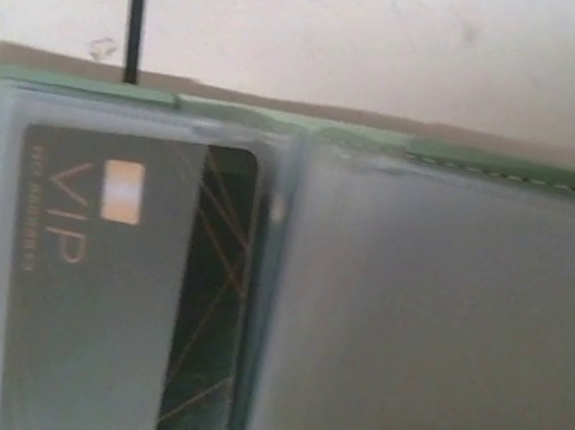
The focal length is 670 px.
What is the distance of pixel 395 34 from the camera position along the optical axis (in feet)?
0.35

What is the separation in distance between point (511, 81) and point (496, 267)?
0.097ft

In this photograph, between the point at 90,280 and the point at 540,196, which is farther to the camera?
the point at 90,280

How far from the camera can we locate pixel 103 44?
0.440 ft

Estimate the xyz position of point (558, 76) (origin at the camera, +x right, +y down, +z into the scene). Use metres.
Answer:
(0.038, -0.019, 0.097)

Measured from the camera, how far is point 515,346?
8.6 centimetres

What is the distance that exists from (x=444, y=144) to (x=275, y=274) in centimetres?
3.2

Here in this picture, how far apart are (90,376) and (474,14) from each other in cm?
8.5

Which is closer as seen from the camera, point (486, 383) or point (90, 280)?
point (486, 383)

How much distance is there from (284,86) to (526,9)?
0.04 metres

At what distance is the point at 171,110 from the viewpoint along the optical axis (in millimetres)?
116

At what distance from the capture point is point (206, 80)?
0.404 feet

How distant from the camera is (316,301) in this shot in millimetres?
94

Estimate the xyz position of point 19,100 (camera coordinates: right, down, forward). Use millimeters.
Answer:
(-53, -23, 129)

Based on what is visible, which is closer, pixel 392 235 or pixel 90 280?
pixel 392 235

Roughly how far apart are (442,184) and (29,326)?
0.08 meters

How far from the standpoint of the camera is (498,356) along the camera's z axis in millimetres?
86

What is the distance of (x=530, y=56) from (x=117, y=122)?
6.6cm

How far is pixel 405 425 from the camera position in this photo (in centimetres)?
8.9

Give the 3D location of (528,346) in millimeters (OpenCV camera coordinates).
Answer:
(30, 17, 85)

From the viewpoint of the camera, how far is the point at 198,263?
0.10 meters
